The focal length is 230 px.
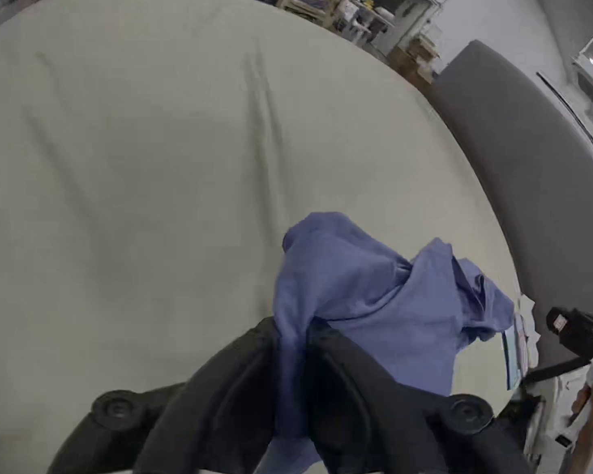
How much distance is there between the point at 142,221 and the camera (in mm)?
159

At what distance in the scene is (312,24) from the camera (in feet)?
2.409

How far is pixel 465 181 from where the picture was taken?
62.0 centimetres

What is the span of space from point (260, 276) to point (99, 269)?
13.0 cm

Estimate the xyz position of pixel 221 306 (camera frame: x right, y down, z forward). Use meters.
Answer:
(-0.057, 0.053, 0.165)

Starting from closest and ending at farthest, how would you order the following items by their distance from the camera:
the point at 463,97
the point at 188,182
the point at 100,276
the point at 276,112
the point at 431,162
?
1. the point at 100,276
2. the point at 188,182
3. the point at 276,112
4. the point at 431,162
5. the point at 463,97

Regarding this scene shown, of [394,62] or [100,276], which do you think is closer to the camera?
[100,276]

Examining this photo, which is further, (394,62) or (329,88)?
(394,62)

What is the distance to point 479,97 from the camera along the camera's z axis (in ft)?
2.368

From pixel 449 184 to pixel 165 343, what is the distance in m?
0.657

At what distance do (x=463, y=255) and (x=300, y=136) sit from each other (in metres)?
0.389

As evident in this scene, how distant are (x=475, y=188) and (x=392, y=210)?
0.616 m

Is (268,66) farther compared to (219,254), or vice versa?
(268,66)

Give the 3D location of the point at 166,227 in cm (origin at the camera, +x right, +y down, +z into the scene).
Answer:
(-10.5, -0.6, 16.7)

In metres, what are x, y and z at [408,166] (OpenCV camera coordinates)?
(0.230, -0.141, 0.421)

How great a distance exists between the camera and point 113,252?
139 millimetres

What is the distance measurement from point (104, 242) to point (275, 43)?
0.558 meters

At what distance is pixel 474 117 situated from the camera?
765 millimetres

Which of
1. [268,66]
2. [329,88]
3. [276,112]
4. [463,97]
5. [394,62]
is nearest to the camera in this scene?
[276,112]

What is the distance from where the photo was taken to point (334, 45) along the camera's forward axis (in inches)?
25.99

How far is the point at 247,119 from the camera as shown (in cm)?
26.0

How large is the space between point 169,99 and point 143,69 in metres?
0.090

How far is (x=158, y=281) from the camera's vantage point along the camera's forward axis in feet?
0.490
